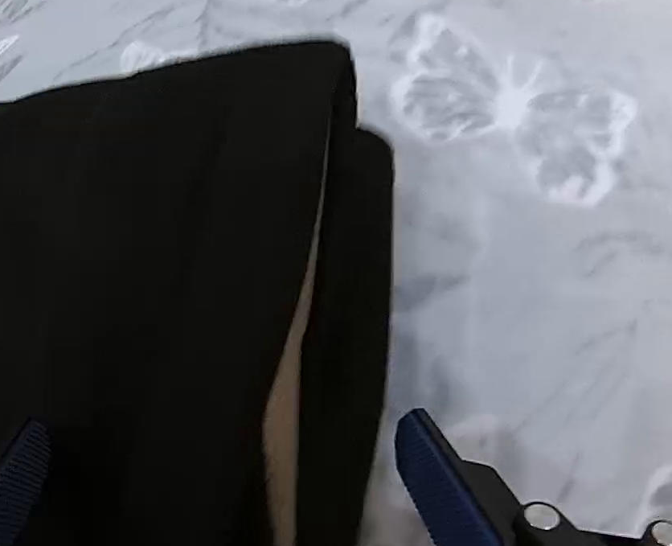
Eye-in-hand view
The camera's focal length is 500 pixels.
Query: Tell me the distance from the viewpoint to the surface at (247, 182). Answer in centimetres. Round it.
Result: roughly 13 cm
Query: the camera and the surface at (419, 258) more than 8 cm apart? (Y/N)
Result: Y
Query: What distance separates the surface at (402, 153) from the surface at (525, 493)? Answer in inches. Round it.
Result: roughly 5 in
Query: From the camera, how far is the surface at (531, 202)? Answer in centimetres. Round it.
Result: roughly 18 cm
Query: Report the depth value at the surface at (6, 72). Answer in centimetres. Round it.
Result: roughly 25 cm
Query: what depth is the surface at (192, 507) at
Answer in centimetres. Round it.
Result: roughly 10 cm
